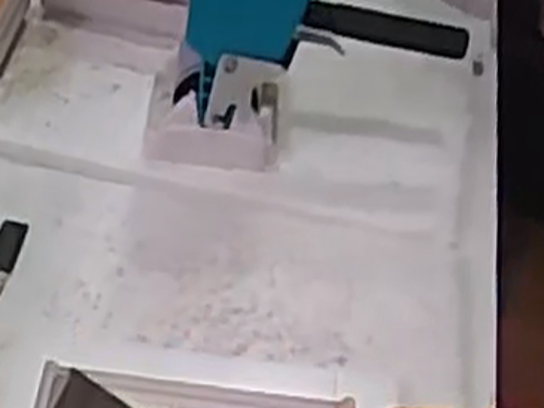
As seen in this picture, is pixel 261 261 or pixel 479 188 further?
pixel 479 188

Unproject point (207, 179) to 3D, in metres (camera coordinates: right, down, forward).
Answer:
(-0.053, -0.020, 0.967)

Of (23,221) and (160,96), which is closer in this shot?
(23,221)

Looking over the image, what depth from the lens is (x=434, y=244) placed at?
0.951 m

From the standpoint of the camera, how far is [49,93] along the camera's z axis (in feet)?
3.350

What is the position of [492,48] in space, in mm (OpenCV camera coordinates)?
(214, -152, 1167)

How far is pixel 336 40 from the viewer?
0.950 metres

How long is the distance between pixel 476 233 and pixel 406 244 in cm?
5.8

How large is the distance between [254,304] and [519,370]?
0.536m

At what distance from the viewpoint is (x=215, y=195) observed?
95.9 centimetres

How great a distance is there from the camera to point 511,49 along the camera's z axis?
1333mm

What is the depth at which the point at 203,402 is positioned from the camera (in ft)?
2.548

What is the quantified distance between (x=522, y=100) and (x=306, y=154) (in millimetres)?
410

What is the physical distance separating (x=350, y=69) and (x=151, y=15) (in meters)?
0.212

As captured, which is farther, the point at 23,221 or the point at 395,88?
the point at 395,88

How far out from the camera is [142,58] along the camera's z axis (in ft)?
3.590

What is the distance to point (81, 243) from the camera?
34.88 inches

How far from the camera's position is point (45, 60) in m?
1.079

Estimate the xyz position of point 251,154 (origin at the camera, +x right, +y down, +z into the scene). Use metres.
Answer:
(-0.018, -0.042, 0.985)

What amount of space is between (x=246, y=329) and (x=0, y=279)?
18.3cm

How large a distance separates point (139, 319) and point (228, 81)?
205mm
